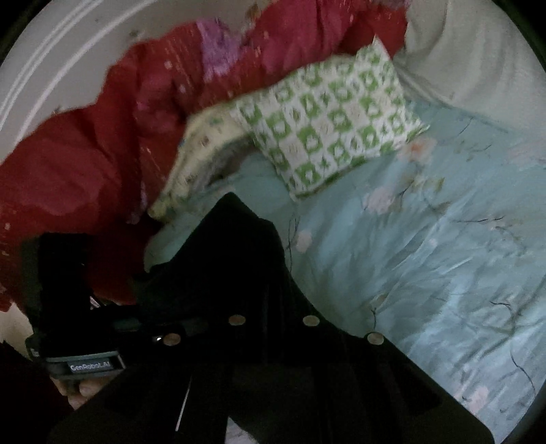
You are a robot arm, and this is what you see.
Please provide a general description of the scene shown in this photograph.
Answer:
The photograph shows a light blue fabric surface with a floral pattern, with a bunched dark red patterned cloth and a green and white patterned fabric item near the top and left. A black gripper with visible screw heads occupies the lower part of the view, and part of a hand is visible at the lower left.
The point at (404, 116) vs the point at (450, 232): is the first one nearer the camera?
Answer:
Nope
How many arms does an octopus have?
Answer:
An octopus has eight arms.
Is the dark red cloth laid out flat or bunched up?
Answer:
Bunched up.
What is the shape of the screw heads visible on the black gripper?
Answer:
The screw heads are round.
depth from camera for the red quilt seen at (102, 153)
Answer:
9 inches.
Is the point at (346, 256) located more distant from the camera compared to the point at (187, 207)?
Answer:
Nope
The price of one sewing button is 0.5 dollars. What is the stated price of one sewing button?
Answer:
0.5 dollars.
